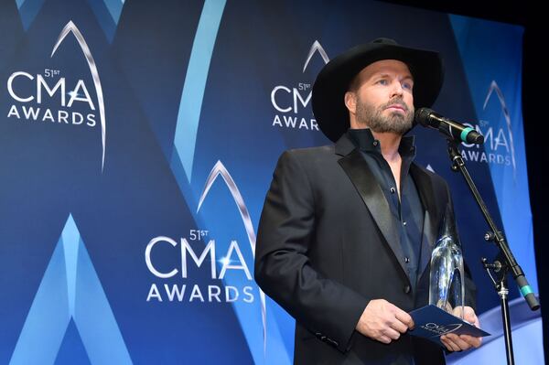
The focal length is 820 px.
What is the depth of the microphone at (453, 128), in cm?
268.8
